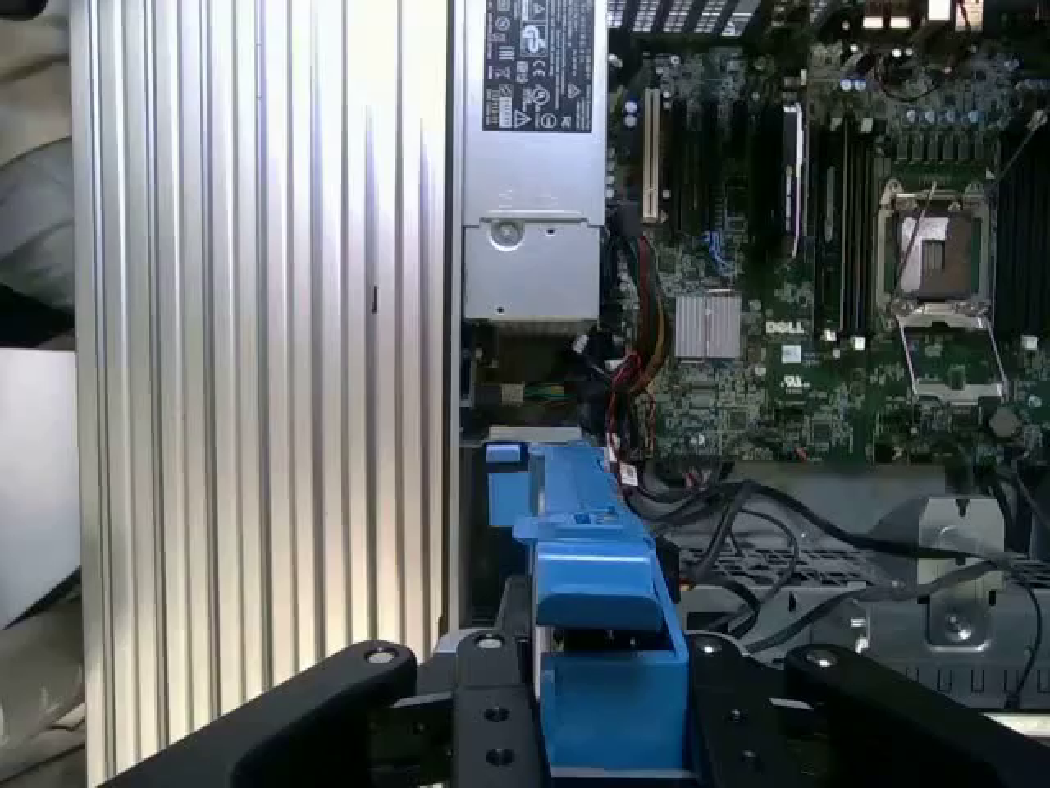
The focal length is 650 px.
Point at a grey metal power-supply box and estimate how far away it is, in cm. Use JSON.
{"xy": [537, 53], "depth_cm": 29.4}
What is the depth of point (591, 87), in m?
0.294
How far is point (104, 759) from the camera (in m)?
0.479
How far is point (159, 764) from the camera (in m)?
0.078
